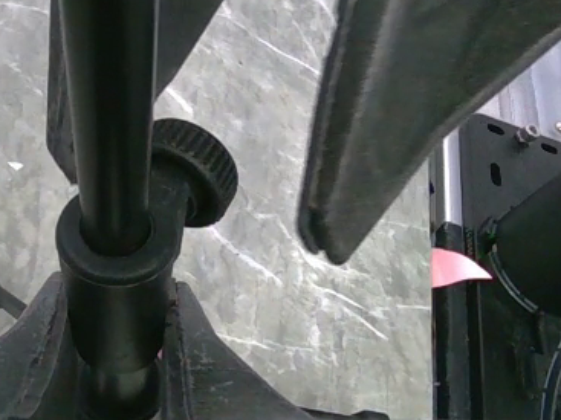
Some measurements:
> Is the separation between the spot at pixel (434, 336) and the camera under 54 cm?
yes
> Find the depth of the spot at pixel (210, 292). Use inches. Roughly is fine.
Roughly 12 in.
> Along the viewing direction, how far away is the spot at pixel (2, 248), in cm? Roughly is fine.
The camera is 27 cm from the spot at pixel (2, 248).
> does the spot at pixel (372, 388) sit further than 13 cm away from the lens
yes
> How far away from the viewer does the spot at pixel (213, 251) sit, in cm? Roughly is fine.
About 31 cm.
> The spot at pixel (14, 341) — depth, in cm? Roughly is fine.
Around 10 cm.
